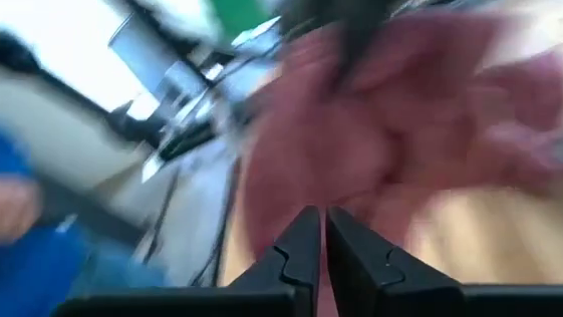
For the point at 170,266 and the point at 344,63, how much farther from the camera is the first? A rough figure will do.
184 cm
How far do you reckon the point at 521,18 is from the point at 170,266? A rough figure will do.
205 cm
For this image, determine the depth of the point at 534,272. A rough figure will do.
28 cm
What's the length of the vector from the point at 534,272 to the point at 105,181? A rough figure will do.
396 cm
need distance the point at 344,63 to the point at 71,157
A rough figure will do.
385 cm
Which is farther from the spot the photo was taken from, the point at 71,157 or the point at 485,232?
The point at 71,157
